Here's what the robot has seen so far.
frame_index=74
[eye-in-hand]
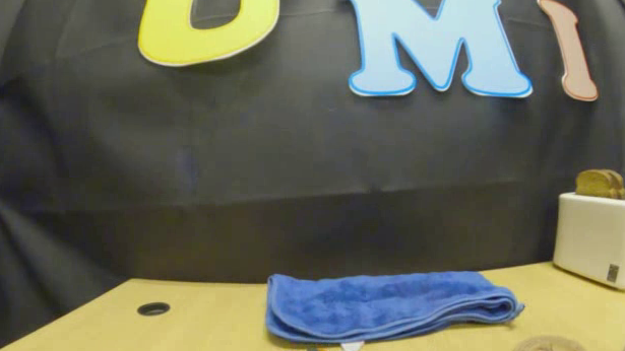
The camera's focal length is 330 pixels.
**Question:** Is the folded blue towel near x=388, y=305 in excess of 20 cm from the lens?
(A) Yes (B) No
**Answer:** A

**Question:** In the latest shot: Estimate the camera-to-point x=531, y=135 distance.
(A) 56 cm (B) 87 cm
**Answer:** A

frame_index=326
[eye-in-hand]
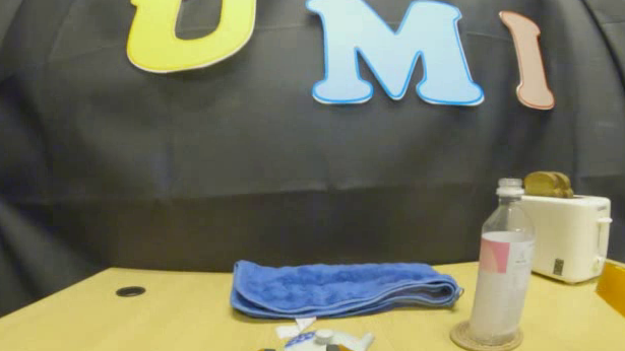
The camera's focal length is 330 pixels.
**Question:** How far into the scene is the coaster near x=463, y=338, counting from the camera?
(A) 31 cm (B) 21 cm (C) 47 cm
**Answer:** A

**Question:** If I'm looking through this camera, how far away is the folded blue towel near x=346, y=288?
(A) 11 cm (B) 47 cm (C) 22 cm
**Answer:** B

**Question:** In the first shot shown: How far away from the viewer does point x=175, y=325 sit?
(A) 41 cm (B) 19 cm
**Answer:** A

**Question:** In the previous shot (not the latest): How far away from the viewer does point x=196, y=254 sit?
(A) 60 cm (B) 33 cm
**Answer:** A

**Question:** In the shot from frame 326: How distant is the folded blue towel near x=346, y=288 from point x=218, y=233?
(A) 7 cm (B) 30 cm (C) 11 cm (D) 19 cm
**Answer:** B

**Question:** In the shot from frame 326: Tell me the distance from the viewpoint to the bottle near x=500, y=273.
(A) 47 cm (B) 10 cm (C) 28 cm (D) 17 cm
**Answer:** C

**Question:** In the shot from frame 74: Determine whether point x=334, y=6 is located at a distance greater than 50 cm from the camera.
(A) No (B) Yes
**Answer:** B

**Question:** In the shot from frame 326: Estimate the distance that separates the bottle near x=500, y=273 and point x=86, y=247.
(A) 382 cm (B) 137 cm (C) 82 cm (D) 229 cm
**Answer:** C

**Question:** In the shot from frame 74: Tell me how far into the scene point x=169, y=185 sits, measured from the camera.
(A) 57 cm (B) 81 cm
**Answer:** A

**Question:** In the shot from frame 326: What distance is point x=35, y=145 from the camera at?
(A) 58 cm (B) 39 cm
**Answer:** A

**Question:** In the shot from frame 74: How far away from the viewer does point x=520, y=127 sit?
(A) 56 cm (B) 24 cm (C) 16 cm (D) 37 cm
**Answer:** A

